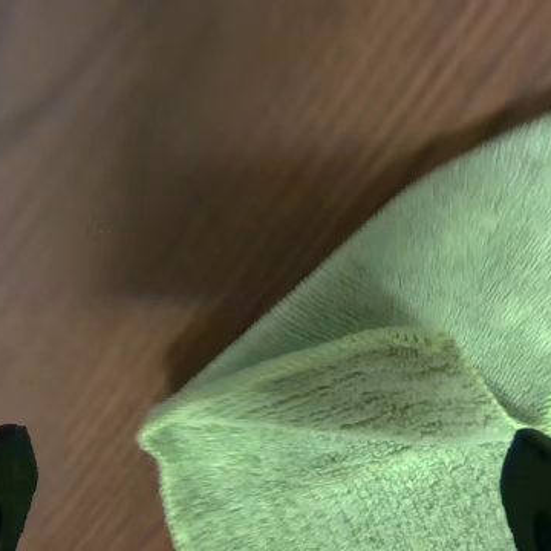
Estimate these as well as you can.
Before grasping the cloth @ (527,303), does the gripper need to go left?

No.

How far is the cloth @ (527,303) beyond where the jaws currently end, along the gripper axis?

51 mm.

